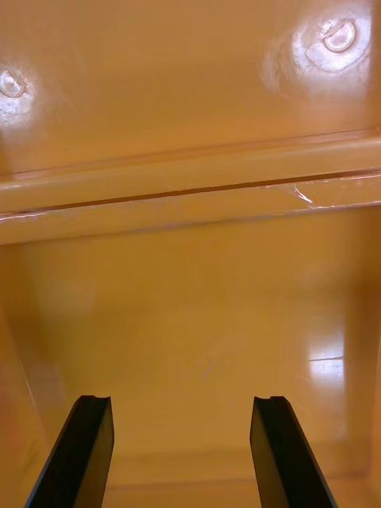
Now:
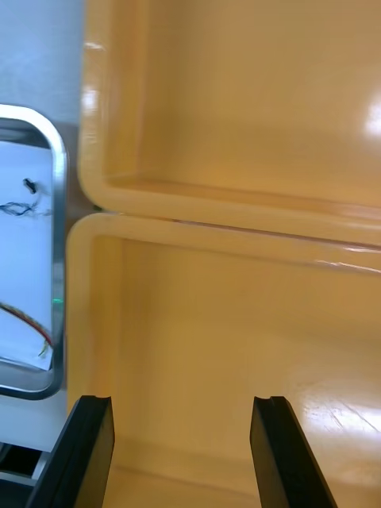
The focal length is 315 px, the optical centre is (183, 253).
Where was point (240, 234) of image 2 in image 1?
[53, 214]
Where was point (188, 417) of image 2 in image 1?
[120, 421]
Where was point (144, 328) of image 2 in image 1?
[39, 341]
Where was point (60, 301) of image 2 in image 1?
out of view
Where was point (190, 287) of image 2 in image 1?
[70, 285]
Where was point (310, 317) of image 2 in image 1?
[208, 284]
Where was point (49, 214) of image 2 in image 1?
out of view
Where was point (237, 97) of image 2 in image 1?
[41, 55]
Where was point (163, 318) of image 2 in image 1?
[54, 325]
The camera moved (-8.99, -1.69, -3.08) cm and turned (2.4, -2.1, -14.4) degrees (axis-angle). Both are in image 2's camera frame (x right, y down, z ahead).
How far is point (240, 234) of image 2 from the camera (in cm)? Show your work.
In image 1: (53, 214)
Lens distortion: small
With the camera's turn undone = (53, 214) rotated by (-2.4, 2.1, 14.4) degrees = (79, 199)
Disparity in x = 79 - 240 = -161 px
Pixels from centre = 79 - 183 = -104 px
Depth = (focal length * move right - pixels from centre * move ahead) / disparity = (315 * (-8.99) - (-104) * (-3.08)) / (-161) = (-2831.85 - 320.32) / (-161) = -3152.17 / (-161) = 19.6 cm
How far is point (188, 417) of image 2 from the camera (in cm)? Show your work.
In image 1: (120, 421)
Lens distortion: small
With the camera's turn undone = (120, 421) rotated by (-2.4, 2.1, 14.4) degrees = (89, 417)
Disparity in x = 89 - 188 = -99 px
Pixels from centre = 89 - 183 = -94 px
Depth = (focal length * move right - pixels from centre * move ahead) / disparity = (315 * (-8.99) - (-94) * (-3.08)) / (-99) = (-2831.85 - 289.52) / (-99) = -3121.37 / (-99) = 31.5 cm
